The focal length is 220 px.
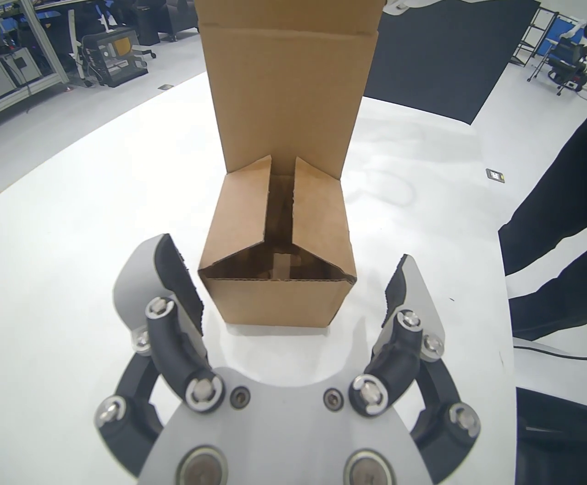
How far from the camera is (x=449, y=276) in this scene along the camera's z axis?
7.98 inches

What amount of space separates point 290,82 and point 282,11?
0.028 metres

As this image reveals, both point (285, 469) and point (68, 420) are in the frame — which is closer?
point (285, 469)

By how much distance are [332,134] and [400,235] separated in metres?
0.151

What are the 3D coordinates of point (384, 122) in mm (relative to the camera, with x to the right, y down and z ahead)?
(175, -217, 379)

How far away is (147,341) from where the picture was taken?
0.077 m

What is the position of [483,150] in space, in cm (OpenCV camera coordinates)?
(160.2, -77.2, 167.9)

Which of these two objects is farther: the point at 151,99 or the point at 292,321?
the point at 151,99

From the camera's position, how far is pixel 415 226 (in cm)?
23.9

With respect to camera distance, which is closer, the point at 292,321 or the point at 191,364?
the point at 191,364

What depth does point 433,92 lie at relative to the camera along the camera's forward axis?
795 millimetres

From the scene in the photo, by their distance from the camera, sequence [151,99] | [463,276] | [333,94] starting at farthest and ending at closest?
1. [151,99]
2. [463,276]
3. [333,94]

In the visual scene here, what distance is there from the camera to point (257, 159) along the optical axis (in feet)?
0.459

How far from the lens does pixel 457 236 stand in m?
0.232

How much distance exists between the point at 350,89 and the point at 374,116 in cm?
34.8

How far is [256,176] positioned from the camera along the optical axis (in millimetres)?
127

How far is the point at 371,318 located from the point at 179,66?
141.50 inches

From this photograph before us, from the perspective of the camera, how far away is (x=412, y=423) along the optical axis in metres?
0.135

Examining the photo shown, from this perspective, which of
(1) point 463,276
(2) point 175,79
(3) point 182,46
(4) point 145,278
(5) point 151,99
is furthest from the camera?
(3) point 182,46

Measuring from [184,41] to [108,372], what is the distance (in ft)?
16.110

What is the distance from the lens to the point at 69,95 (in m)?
2.067

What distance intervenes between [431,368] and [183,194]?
27.5cm

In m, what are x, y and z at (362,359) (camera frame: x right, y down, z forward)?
(0.057, 0.084, 0.160)
